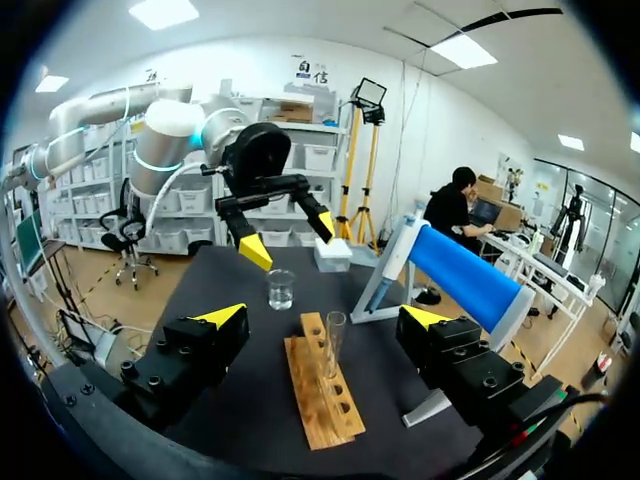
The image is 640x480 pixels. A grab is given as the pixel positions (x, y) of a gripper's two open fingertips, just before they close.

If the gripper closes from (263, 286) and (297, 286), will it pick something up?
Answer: Yes

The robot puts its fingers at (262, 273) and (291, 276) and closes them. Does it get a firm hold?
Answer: No

